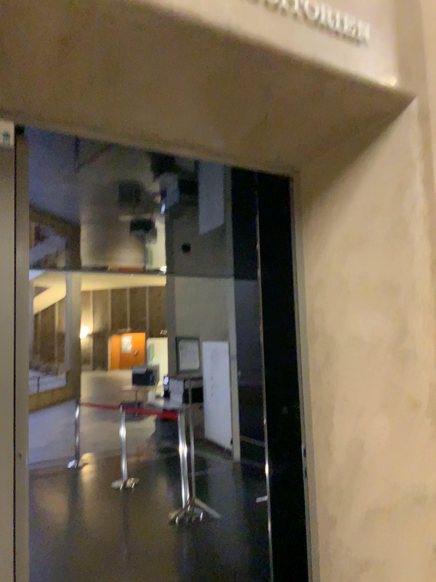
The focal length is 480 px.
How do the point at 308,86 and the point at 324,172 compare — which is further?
the point at 324,172

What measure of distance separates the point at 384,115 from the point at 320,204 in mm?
501

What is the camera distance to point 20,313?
1.87 metres

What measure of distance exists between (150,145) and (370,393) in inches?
59.4

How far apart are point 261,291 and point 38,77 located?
160 centimetres

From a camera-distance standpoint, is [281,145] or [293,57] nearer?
[293,57]

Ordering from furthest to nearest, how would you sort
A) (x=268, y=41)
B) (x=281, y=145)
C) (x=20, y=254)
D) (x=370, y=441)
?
1. (x=281, y=145)
2. (x=370, y=441)
3. (x=20, y=254)
4. (x=268, y=41)

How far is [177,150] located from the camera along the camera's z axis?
2.25 metres

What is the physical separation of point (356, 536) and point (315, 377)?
0.74 metres

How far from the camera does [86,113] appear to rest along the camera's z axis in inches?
75.4

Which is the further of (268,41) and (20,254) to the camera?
(20,254)

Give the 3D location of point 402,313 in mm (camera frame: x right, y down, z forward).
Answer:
(818, 128, 2131)

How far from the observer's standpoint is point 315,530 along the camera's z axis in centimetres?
243

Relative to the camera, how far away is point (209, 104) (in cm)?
199

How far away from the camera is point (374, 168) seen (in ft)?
7.39

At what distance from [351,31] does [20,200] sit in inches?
57.6

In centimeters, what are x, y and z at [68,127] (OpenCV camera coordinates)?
(-60, -63, 195)

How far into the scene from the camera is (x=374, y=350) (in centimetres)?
222

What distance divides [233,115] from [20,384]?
140 cm

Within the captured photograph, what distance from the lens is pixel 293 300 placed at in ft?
8.24

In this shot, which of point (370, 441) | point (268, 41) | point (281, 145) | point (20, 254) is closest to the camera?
point (268, 41)

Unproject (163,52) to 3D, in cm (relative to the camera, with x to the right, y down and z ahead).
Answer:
(-19, -81, 168)

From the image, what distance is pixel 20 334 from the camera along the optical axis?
6.08ft
